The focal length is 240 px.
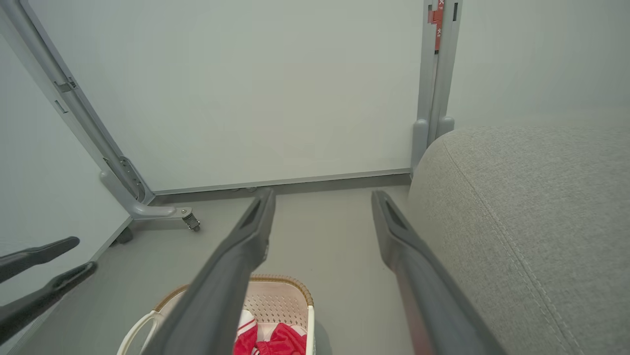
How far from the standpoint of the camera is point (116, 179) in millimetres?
725

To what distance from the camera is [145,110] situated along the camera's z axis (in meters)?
0.71

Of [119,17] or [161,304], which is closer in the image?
[161,304]

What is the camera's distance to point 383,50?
22.45 inches

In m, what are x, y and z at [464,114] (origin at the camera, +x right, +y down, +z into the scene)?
(0.405, -0.168, 0.641)

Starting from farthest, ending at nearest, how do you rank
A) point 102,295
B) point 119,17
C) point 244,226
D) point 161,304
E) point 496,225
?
1. point 102,295
2. point 119,17
3. point 161,304
4. point 496,225
5. point 244,226

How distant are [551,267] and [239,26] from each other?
682mm

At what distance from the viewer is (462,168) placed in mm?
321

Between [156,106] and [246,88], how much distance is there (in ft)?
0.93

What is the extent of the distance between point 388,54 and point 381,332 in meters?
0.61

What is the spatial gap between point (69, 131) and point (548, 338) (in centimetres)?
97.1

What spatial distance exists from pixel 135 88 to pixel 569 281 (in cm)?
92.3

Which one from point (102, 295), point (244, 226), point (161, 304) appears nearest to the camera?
point (244, 226)

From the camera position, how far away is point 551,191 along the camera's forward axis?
233 millimetres

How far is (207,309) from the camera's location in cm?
6.0

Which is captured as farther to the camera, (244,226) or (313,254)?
(313,254)

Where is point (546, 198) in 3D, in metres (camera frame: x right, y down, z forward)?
(0.230, 0.021, 0.230)

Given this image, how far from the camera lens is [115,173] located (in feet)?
2.54

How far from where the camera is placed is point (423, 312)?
2.40 inches

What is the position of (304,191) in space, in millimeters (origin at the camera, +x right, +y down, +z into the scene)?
(-35, 54, 871)

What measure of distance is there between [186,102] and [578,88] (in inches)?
40.88

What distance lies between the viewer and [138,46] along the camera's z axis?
60.3 cm

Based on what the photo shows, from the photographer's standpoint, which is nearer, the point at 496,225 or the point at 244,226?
the point at 244,226
